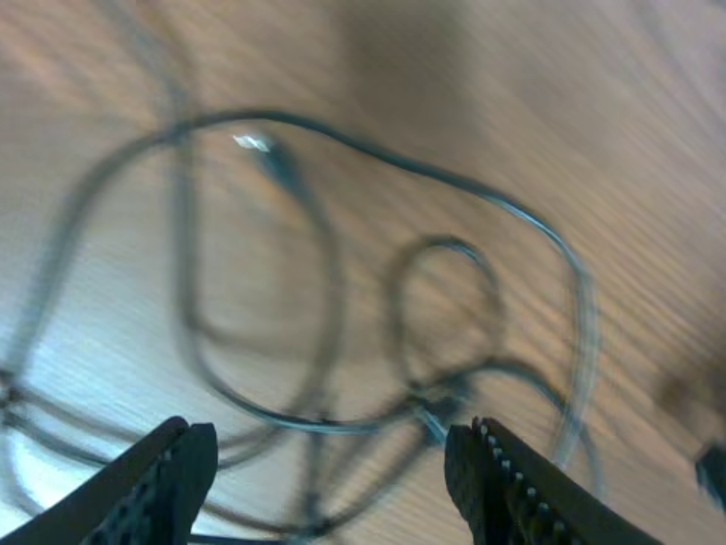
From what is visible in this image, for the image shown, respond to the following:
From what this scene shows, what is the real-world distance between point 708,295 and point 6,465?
40.5cm

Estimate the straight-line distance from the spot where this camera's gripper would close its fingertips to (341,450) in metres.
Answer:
0.169

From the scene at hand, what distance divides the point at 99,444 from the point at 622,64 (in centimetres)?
35.3

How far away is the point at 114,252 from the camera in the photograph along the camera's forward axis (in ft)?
0.707

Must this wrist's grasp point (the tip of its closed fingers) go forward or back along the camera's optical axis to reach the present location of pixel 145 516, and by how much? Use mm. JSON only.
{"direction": "back", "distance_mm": 37}

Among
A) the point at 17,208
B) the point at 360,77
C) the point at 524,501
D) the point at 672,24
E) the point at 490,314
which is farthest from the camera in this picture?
the point at 672,24

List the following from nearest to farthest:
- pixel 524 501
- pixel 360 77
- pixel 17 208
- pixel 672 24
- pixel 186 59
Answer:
pixel 524 501
pixel 17 208
pixel 186 59
pixel 360 77
pixel 672 24

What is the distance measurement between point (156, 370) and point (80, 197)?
0.279ft

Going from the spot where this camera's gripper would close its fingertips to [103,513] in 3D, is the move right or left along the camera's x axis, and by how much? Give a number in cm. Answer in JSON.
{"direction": "left", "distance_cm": 2.5}

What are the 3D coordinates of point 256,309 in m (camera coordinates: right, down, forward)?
(-0.052, 0.018, 0.237)

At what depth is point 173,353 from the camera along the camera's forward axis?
0.739 feet

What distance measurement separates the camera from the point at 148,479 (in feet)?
0.221

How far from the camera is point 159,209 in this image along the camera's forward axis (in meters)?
0.221

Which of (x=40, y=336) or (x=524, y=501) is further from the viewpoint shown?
(x=40, y=336)

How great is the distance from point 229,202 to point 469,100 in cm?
14.1

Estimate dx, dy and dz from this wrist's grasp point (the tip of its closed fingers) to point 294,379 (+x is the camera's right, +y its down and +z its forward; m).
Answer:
(-0.028, 0.019, 0.149)

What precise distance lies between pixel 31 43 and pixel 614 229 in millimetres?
320

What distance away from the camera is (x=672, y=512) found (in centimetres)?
32.6

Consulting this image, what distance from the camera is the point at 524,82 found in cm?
28.1

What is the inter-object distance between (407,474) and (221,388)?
0.364 ft

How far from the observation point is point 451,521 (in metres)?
0.275

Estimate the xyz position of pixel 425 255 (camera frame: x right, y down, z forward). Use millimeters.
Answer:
(33, -9, 265)

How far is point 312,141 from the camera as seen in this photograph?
0.798 ft

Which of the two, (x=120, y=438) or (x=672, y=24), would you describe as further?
(x=672, y=24)

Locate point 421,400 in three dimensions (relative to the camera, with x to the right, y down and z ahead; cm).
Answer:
(3.1, 6.9, 26.7)

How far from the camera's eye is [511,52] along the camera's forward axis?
277 millimetres

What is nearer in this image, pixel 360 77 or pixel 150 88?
pixel 150 88
